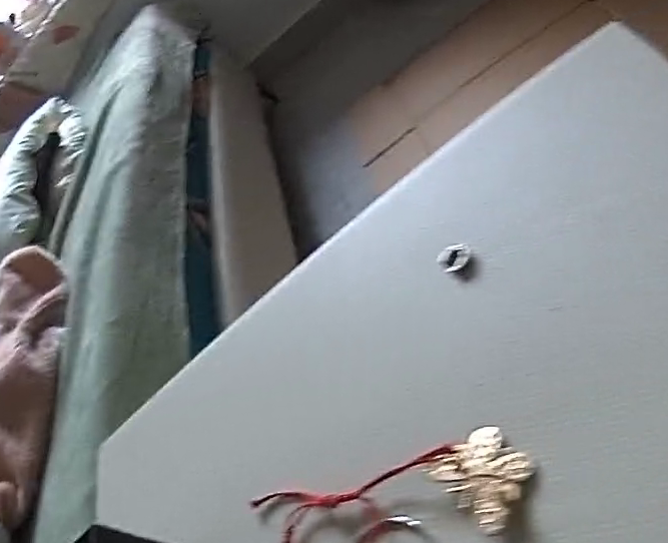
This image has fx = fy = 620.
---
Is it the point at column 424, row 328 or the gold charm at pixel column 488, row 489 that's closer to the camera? Of the point at column 424, row 328 and the gold charm at pixel column 488, row 489, the shallower in depth is the gold charm at pixel column 488, row 489.
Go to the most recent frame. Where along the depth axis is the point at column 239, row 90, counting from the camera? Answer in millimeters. In camera coordinates, the point at column 239, row 90 has a depth of 1437 millimetres.
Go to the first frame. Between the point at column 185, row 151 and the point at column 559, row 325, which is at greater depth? Of the point at column 185, row 151 and the point at column 559, row 325, the more distant from the viewpoint is the point at column 185, row 151.
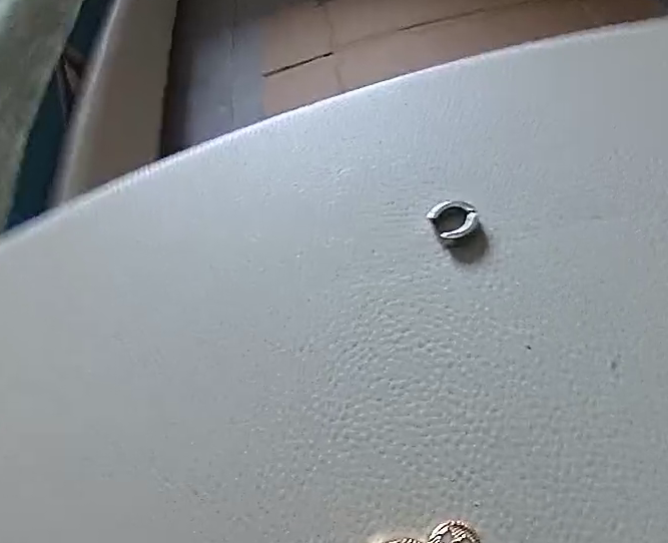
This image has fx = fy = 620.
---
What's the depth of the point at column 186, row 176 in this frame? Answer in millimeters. As far as I can tell, the point at column 186, row 176 is 224 millimetres from the camera.
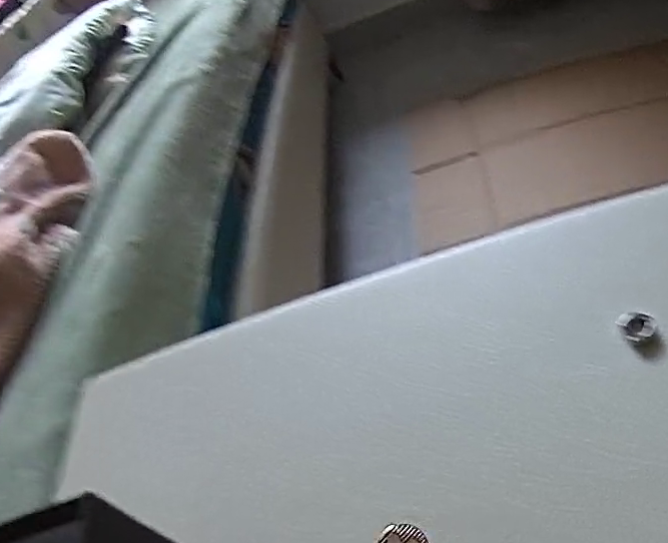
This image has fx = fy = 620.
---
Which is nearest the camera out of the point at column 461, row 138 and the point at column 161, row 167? Between the point at column 461, row 138 and the point at column 161, row 167, the one closer to the camera is the point at column 161, row 167.
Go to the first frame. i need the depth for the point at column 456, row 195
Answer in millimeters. Measured from the camera, the point at column 456, row 195 is 288 millimetres away.
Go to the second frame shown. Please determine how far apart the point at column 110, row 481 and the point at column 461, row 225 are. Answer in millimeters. Measured point to point, the point at column 110, row 481 and the point at column 461, row 225 are 122 millimetres apart.
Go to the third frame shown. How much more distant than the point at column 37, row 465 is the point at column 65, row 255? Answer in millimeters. Along the optical axis, the point at column 65, row 255 is offset behind the point at column 37, row 465 by 178 millimetres.
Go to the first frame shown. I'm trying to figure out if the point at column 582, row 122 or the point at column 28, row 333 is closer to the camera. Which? Between the point at column 582, row 122 and the point at column 28, row 333, the one closer to the camera is the point at column 582, row 122.
